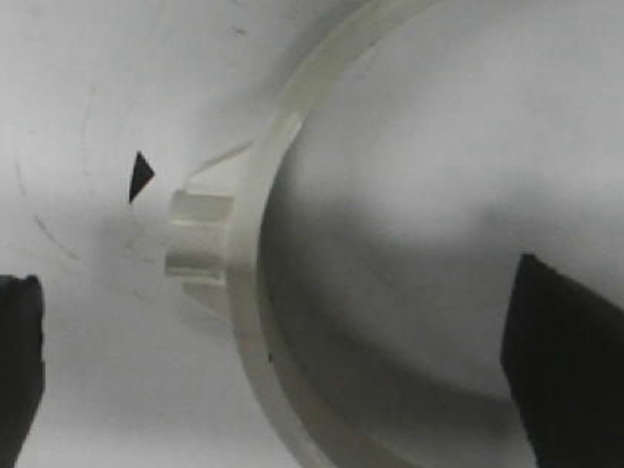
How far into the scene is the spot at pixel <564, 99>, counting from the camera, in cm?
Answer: 14.2 centimetres or so.
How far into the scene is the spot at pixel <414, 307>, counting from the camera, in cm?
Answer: 15.3 centimetres or so.
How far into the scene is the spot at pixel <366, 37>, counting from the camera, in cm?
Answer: 12.4 centimetres or so.
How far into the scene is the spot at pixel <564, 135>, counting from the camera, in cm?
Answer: 14.3 centimetres or so.
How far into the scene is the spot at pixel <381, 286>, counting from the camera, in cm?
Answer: 15.2 centimetres or so.
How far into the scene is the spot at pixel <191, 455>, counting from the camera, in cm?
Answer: 16.2 centimetres or so.
